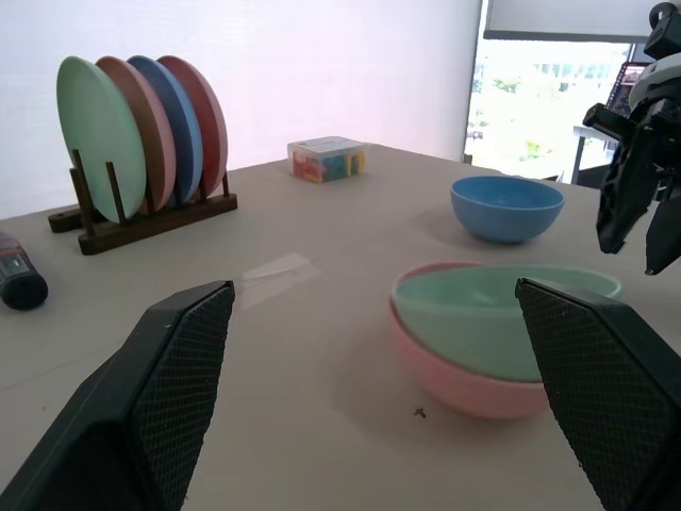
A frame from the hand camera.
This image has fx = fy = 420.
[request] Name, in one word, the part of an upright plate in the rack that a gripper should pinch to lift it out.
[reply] Rim
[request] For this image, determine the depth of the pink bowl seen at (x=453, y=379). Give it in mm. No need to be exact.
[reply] roughly 238 millimeters
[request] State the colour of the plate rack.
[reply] The plate rack is dark brown.
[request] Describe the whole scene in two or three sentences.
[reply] A light-coloured table holds several bowls, a dark rack with plates standing upright, and a clear box with colourful contents. A green bowl sits tilted inside a pink one, with a blue bowl behind them. Black gripper fingers frame the view, part of another robot arm shows at the right, and there is a bright window in the background.
